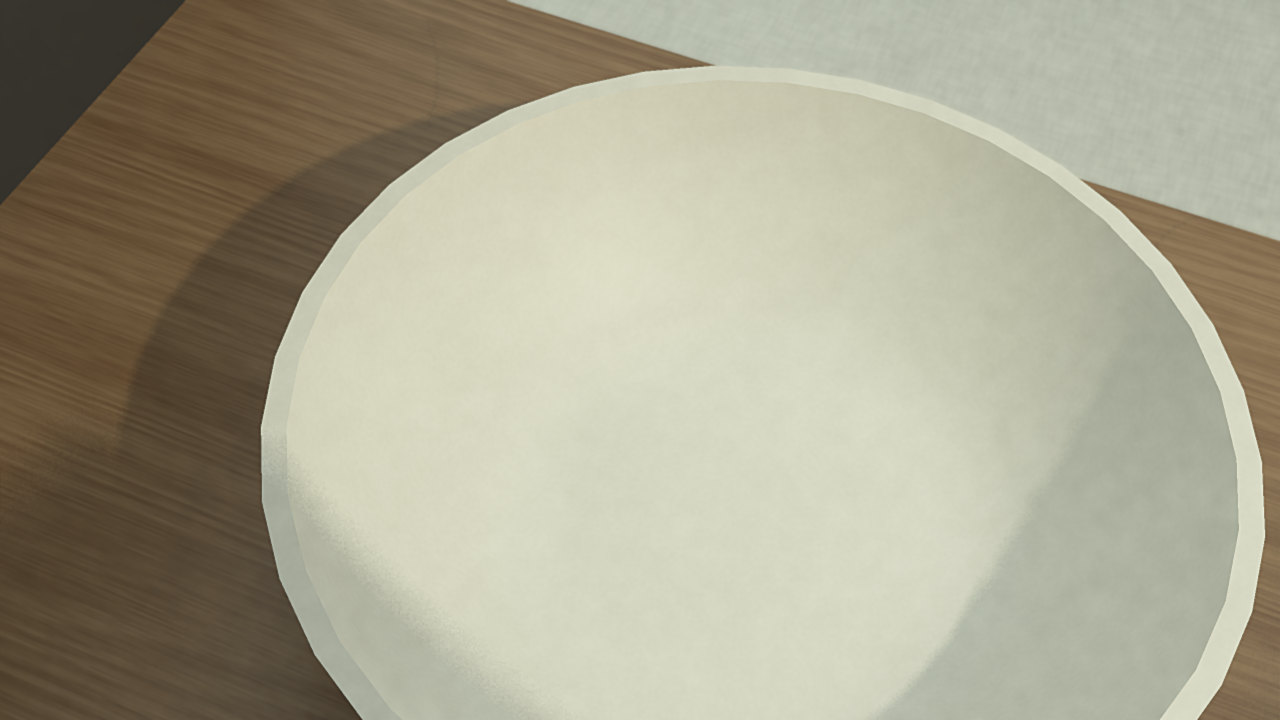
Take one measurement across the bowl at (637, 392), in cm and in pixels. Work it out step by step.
Real size ≈ 12.0 cm
Endpoints: (268, 392), (1243, 392)
Size in pixels = 1243 − 268 = 975 px
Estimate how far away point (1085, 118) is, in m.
1.575
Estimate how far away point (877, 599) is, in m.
0.209
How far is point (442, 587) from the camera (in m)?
0.201
